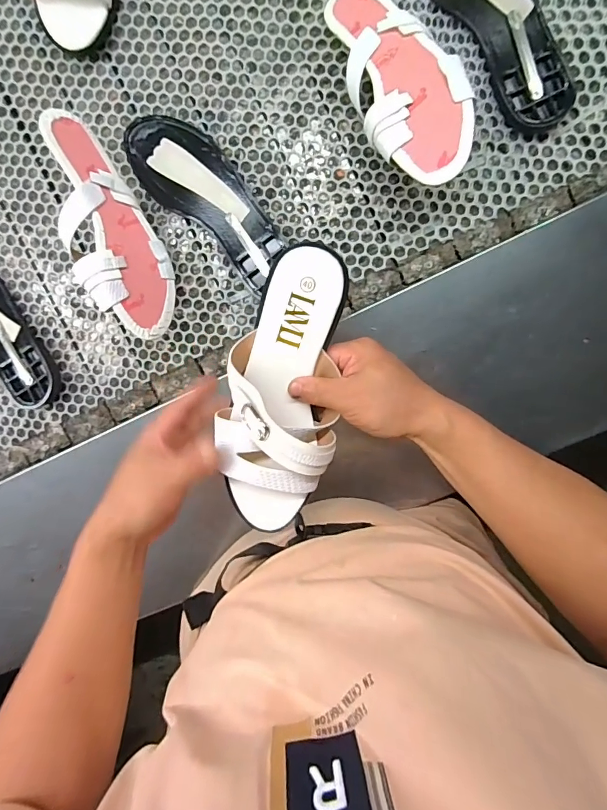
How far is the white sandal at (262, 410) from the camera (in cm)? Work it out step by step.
Opposite edges: (290, 247), (269, 532)
Actual size ~ 23.6 cm
Size in the image = sqrt((290 - 269)**2 + (532 - 247)**2) = 286 px
Focal length ~ 420 px
Depth = focal length * actual size / size in the image = 420 * 23.6 / 286 = 34.7 cm
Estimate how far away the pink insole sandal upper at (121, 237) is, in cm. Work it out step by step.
Opposite edges: (39, 118), (167, 329)
Actual size ~ 26.8 cm
Size in the image = sqrt((167 - 39)**2 + (329 - 118)**2) = 247 px
Depth = focal length * actual size / size in the image = 420 * 26.8 / 247 = 45.6 cm
